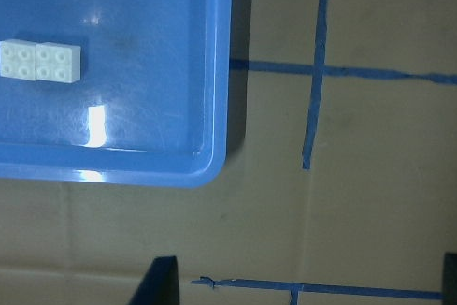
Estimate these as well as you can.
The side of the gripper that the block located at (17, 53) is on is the left.
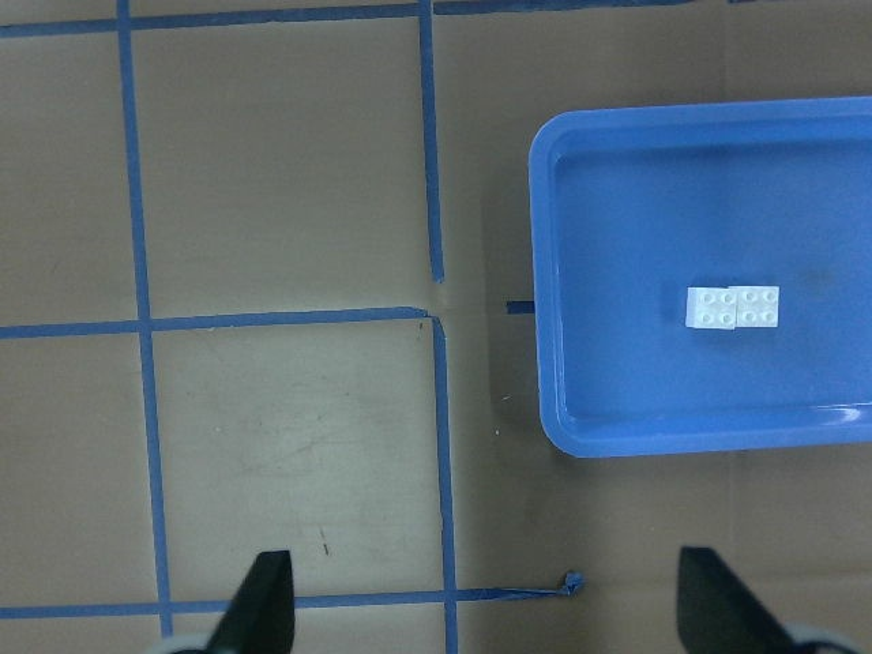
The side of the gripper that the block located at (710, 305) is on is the right.
